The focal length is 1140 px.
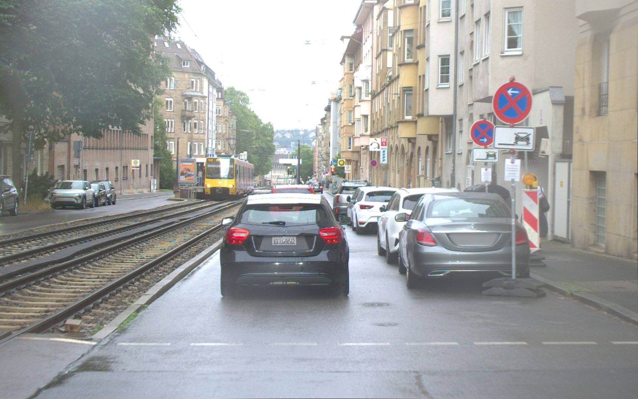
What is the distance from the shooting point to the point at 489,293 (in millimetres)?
16244

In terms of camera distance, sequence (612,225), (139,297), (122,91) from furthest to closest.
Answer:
1. (122,91)
2. (612,225)
3. (139,297)

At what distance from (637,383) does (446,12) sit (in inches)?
1561

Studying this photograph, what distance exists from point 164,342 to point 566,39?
73.9 ft

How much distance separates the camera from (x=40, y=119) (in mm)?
55826

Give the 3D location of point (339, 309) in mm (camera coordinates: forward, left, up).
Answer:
(14654, -290, -1455)

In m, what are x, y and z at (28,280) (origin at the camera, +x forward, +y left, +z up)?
(17.45, 4.42, -1.29)

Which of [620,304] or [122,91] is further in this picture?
[122,91]

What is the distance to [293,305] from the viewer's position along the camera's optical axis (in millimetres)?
14827

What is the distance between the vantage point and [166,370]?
945 cm

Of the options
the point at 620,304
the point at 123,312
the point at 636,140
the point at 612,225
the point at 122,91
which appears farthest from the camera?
the point at 122,91

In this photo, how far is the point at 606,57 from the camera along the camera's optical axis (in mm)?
24527

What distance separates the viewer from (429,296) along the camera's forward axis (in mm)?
15869

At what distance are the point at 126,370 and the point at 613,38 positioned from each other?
17.7 meters

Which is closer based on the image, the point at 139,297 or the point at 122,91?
the point at 139,297

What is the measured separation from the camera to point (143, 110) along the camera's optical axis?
2123 inches

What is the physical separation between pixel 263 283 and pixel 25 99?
1583 inches

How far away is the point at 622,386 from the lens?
8.79 metres

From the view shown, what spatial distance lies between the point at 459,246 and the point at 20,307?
238 inches

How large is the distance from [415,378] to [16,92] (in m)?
46.0

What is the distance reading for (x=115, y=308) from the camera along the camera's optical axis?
15.2 m

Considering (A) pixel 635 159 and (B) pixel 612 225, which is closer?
(A) pixel 635 159

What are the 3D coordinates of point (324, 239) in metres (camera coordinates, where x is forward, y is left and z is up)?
(14.90, -0.10, -0.58)
